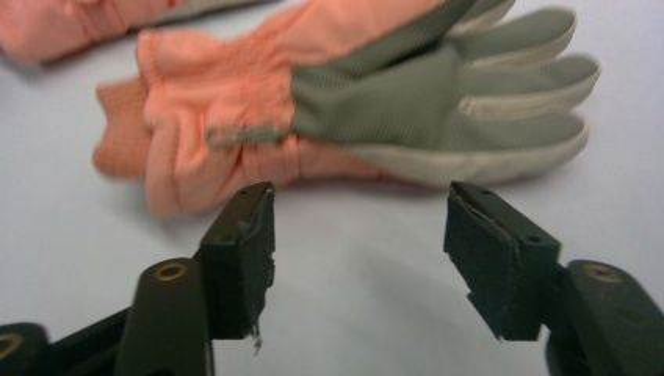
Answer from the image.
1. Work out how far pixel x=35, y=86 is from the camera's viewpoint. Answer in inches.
8.7 in.
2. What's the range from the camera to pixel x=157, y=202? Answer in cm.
14.2 cm.
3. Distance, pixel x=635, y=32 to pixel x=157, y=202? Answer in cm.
30.2 cm.
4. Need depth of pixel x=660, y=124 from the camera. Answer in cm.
18.4 cm.
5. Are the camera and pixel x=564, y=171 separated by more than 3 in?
Yep.
